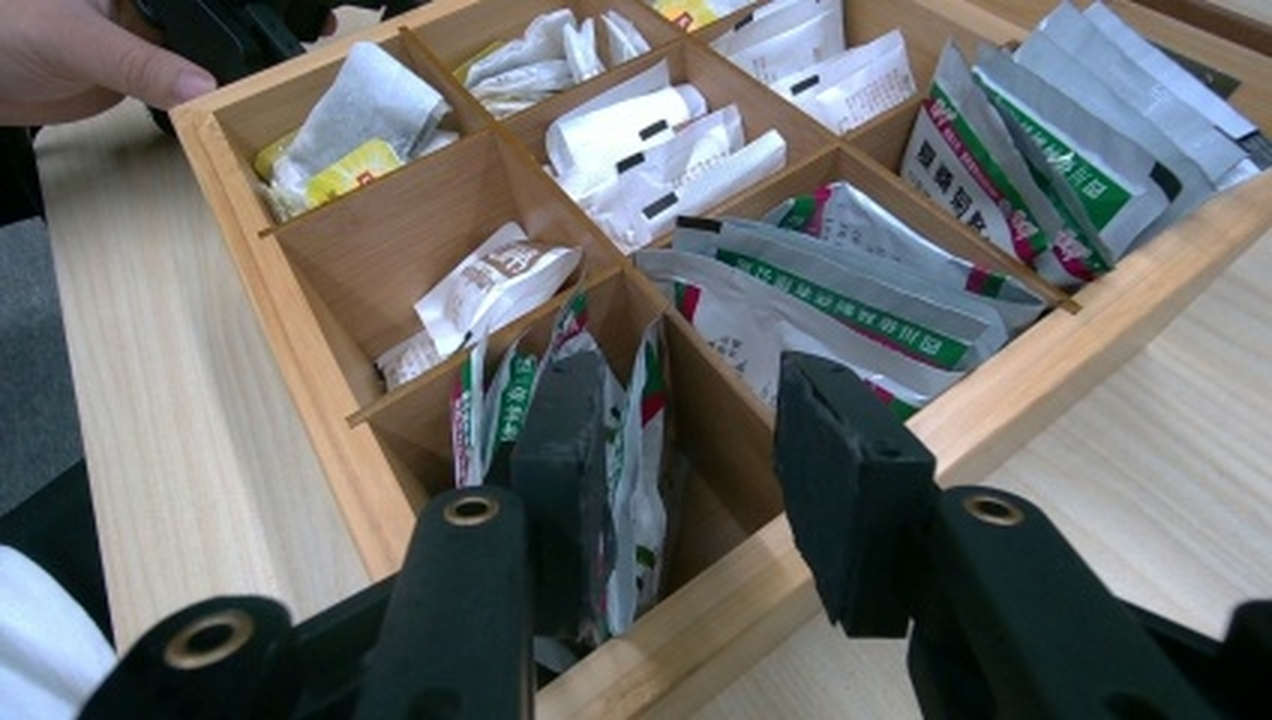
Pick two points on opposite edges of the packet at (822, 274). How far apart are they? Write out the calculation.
True size ≈ 6.8 cm
Edge pixels: (702, 219), (994, 353)
Size in the image = √((994 - 702)² + (353 - 219)²) = 321 px
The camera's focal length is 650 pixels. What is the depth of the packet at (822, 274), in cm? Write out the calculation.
Depth = focal length · true size / size in the image = 650 · 6.8 / 321 = 13.8 cm
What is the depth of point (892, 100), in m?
0.220
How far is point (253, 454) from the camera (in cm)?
22.0
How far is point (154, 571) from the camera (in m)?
0.200
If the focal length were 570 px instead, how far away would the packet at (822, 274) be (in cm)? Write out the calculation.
Depth = focal length · true size / size in the image = 570 · 6.8 / 321 = 12.1 cm
